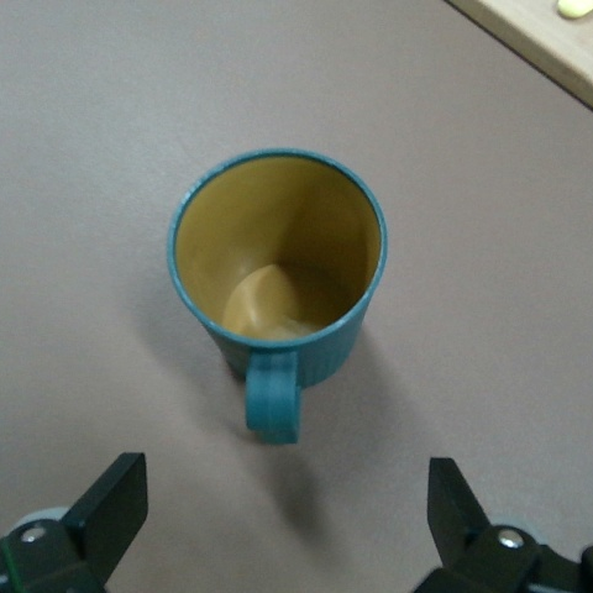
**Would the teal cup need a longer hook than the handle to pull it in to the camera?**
Yes

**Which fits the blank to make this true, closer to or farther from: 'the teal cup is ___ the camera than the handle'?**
Farther from

